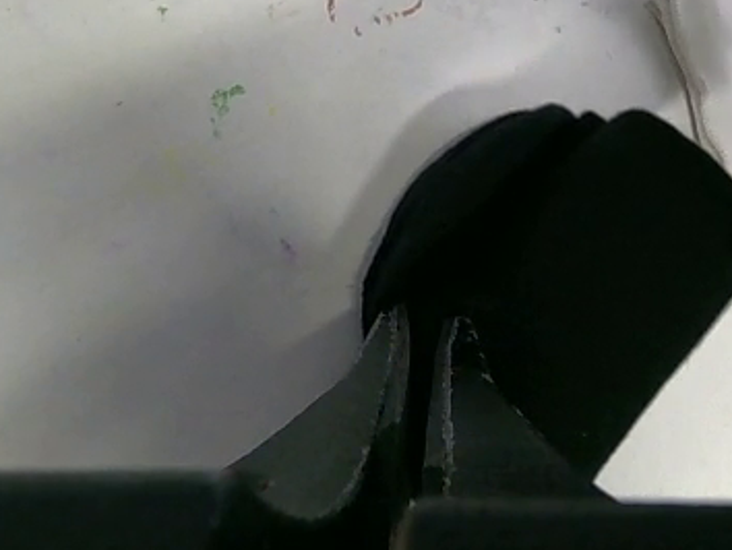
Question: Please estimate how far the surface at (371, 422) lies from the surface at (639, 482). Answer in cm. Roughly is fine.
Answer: about 14 cm

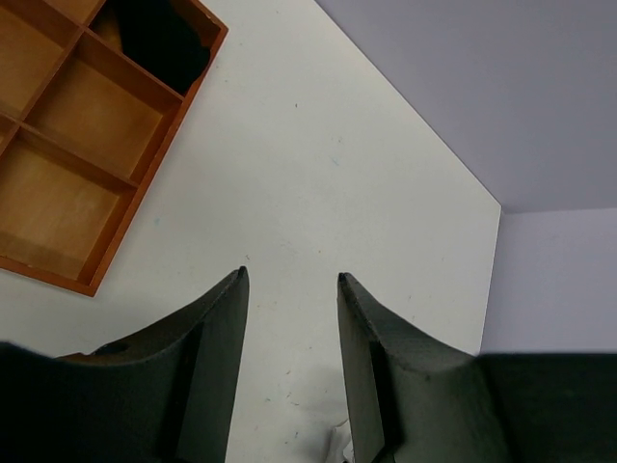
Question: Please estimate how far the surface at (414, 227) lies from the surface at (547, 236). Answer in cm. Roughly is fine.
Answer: about 39 cm

